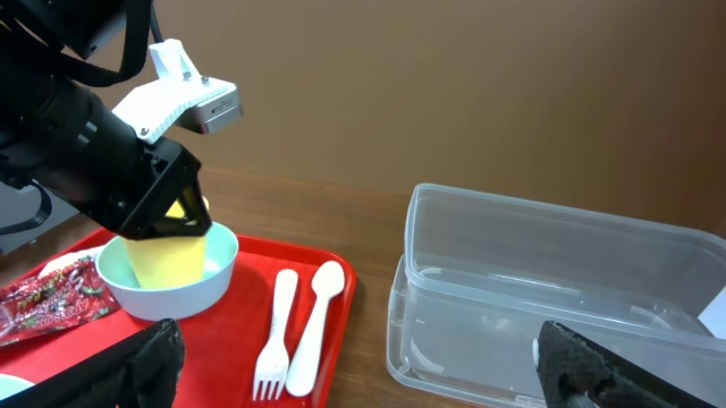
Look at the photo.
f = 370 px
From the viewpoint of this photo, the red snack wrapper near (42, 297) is 30.1 cm away.
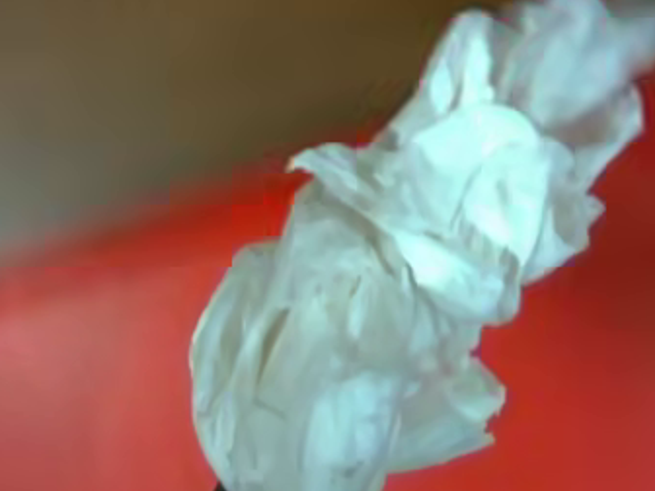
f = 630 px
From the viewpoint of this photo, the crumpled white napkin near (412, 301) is 8.9 cm away.
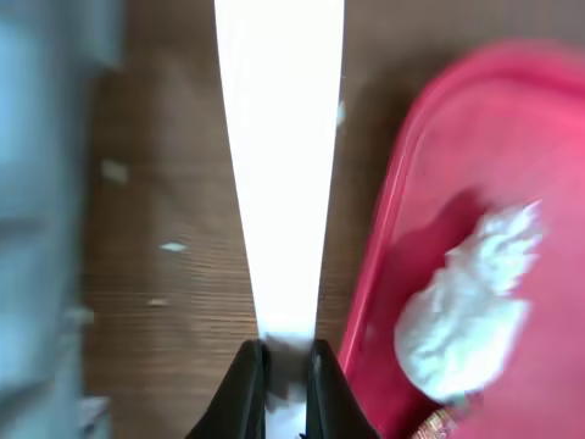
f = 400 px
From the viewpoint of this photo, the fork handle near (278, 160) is 8.5 cm away.
